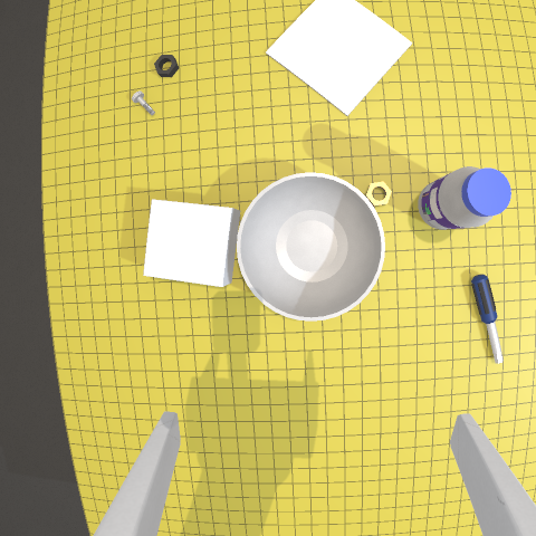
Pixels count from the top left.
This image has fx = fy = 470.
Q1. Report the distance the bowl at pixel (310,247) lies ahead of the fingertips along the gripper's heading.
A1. About 295 mm

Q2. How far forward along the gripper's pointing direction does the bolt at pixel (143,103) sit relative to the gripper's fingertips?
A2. About 342 mm

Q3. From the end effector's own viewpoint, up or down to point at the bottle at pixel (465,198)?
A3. Up

